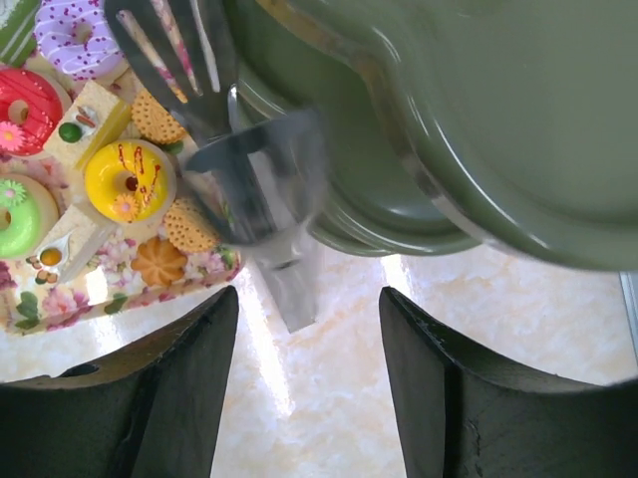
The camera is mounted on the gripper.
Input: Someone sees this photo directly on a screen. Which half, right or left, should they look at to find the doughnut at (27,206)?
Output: Left
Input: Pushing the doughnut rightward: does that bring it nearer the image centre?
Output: Yes
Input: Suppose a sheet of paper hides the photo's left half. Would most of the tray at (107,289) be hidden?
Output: Yes
